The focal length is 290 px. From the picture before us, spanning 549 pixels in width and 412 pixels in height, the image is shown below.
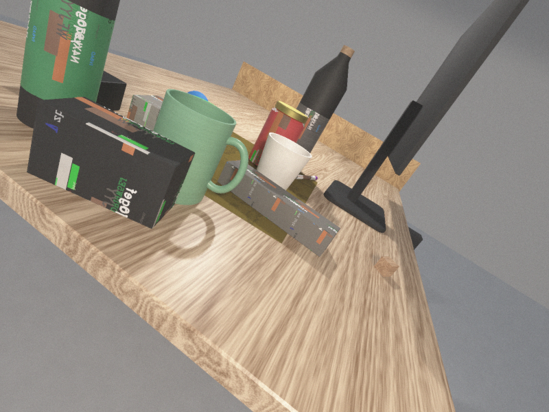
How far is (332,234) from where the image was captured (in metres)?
0.406

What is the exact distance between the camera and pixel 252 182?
17.32 inches

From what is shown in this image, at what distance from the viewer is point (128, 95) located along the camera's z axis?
0.628 metres

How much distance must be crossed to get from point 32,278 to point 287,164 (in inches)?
42.22

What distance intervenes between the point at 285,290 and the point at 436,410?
180 mm

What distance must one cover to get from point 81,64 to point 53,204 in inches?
6.93

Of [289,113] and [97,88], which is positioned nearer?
[97,88]

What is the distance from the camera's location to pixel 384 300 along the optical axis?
1.324 feet

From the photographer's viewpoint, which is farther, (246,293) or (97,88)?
(97,88)

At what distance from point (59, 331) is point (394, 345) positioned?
103.5 cm

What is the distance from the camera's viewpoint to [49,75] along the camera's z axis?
12.57 inches

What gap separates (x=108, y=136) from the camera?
0.257 meters

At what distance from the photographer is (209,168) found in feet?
1.158

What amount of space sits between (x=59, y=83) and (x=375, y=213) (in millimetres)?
679

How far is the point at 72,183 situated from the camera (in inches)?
10.93

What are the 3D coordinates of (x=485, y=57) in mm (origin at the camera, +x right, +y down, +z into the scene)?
(271, -191, 367)

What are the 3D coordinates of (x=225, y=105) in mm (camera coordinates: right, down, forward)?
(-186, -382, 1085)

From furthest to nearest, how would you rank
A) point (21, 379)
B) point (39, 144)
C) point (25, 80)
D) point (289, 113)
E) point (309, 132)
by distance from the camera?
point (21, 379)
point (309, 132)
point (289, 113)
point (25, 80)
point (39, 144)

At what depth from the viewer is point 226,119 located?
0.378 m

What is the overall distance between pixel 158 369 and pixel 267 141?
34.99 inches

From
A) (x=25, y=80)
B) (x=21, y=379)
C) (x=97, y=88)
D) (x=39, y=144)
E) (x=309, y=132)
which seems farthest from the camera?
(x=21, y=379)

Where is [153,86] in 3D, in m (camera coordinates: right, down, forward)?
(-0.336, -0.331, 0.794)
